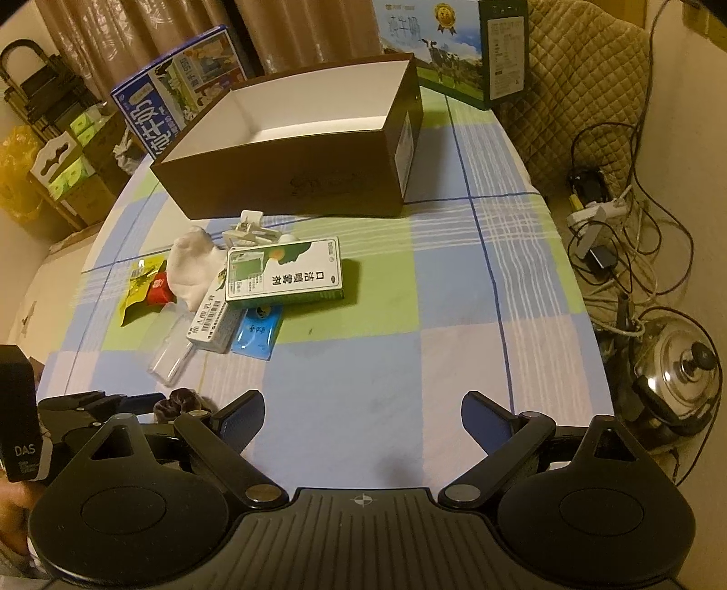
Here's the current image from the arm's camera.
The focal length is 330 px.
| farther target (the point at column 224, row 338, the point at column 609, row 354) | the point at column 609, row 354 |
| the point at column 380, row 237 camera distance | 37.4 cm |
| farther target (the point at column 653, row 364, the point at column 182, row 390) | the point at column 653, row 364 |
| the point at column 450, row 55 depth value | 43.0 cm |
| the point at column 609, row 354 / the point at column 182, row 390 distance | 60.4 cm |
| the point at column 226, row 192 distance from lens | 40.4 cm |
